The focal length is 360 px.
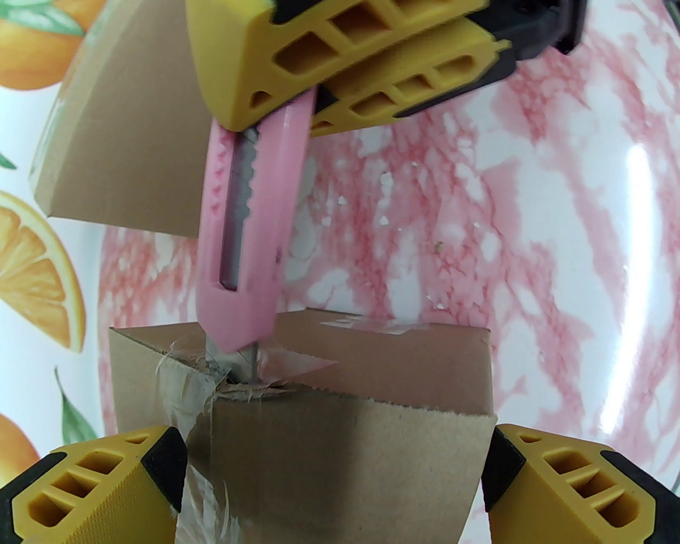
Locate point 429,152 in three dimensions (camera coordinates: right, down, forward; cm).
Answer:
(6.9, -8.5, 23.3)

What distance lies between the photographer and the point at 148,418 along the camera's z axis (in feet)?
0.341

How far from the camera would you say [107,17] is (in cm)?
17.0

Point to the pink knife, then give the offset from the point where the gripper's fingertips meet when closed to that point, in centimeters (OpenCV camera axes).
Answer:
(276, 212), offset (-0.6, -5.9, -1.8)

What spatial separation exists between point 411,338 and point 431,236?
8.8cm

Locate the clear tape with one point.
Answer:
[297, 366]

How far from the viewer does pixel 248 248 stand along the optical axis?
77mm

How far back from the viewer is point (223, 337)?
0.085 m

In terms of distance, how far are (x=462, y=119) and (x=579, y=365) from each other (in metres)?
0.185

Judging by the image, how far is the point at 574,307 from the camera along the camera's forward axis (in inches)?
7.29

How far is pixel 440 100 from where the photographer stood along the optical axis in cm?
8.5

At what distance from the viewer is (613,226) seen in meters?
0.172

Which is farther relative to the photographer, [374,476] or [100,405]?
[100,405]

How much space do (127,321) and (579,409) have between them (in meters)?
0.479

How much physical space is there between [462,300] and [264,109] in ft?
0.619

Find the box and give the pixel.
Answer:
(340, 457)

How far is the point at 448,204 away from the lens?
0.226 meters

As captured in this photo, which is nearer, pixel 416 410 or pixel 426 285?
pixel 416 410

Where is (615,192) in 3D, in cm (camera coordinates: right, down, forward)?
(18.7, -5.3, 17.1)
